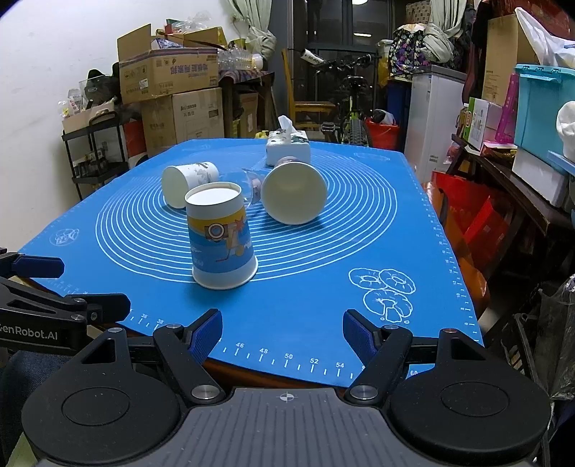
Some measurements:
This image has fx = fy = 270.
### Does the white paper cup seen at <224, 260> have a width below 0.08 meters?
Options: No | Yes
Yes

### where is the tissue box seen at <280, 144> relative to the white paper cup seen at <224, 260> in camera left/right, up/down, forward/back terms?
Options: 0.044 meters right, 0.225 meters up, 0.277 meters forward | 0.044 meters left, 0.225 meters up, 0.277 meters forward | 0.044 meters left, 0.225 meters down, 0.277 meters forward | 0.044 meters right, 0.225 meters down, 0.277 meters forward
0.044 meters right, 0.225 meters up, 0.277 meters forward

